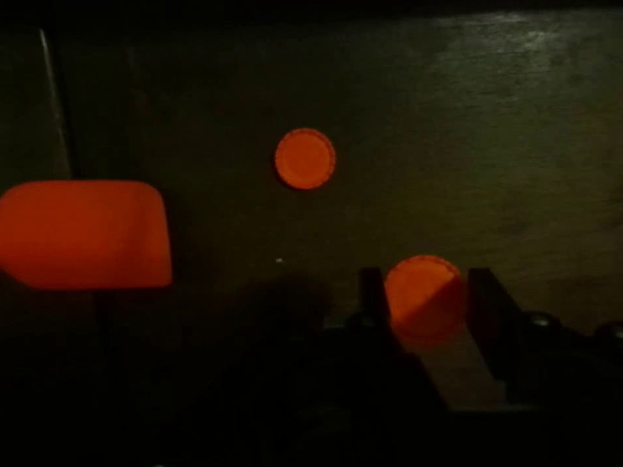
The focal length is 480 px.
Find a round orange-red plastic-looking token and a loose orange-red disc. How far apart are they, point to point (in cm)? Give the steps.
Round orange-red plastic-looking token: pixel (423, 299), depth ~ 18.2 cm
Loose orange-red disc: pixel (305, 158), depth ~ 25.6 cm
Offset across the image ~ 8.3 cm
Depth offset = 25.6 - 18.2 = 7.4 cm
Distance = sqrt(offset across the image**2 + depth offset**2) = sqrt(8.3**2 + 7.4**2) = 11.1 cm
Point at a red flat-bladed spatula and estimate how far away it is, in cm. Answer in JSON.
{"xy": [84, 236], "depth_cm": 25.5}
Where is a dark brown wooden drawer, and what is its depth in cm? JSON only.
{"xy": [509, 131], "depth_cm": 26.4}
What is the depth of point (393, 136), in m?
0.26
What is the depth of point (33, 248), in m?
0.25
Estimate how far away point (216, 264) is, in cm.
27.0
